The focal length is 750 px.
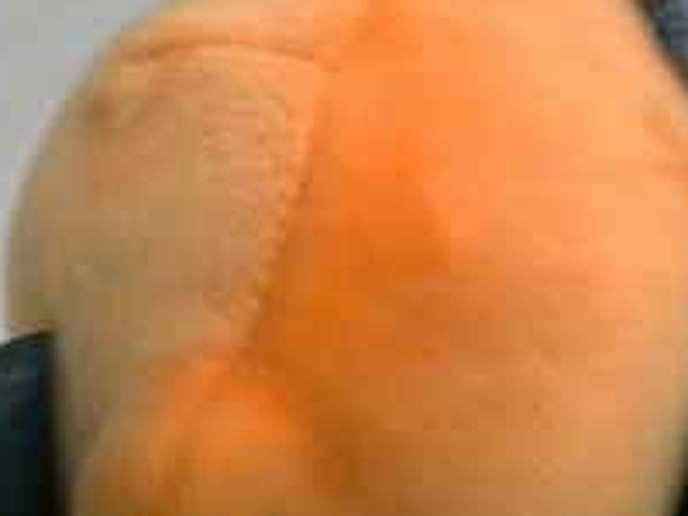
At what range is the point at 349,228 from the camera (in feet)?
0.23

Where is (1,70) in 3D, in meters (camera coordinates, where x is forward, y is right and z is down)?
(0.285, -0.132, -0.072)

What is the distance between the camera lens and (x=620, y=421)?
0.07 m

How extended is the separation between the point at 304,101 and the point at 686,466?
0.196 feet

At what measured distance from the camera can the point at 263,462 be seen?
2.66 inches

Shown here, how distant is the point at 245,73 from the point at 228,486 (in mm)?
41

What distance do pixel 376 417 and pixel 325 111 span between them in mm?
30

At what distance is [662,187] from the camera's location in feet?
0.30

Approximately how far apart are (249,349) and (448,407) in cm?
1.9

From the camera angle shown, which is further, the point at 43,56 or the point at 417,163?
the point at 43,56

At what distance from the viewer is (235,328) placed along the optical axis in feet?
0.23

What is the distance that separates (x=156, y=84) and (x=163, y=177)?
0.01 metres

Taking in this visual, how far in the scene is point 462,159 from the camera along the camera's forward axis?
73 mm

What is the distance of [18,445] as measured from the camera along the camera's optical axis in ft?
0.23

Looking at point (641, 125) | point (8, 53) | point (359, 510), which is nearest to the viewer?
point (359, 510)

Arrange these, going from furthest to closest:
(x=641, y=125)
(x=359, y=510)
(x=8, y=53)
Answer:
1. (x=8, y=53)
2. (x=641, y=125)
3. (x=359, y=510)

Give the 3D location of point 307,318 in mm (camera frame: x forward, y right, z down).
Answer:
(70, -3, 6)

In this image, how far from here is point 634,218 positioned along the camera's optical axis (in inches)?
3.27

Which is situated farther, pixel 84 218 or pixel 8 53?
pixel 8 53

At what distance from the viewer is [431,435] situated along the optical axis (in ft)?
0.22

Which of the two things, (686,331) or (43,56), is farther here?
(43,56)

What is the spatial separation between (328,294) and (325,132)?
16 mm

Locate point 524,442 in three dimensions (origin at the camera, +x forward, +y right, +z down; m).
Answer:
(0.068, 0.016, 0.017)
